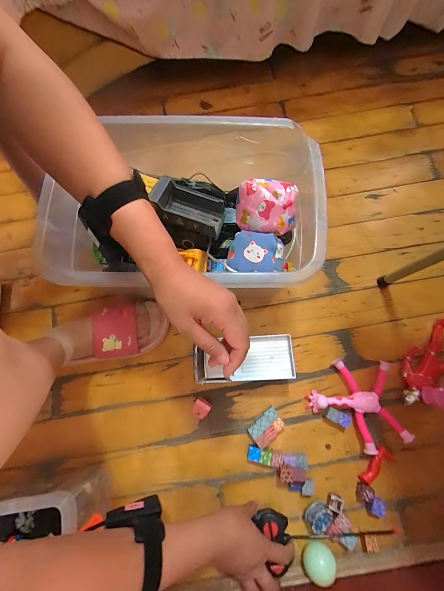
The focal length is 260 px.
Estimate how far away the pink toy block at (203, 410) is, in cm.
47.9
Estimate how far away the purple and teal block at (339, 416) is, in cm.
47.4
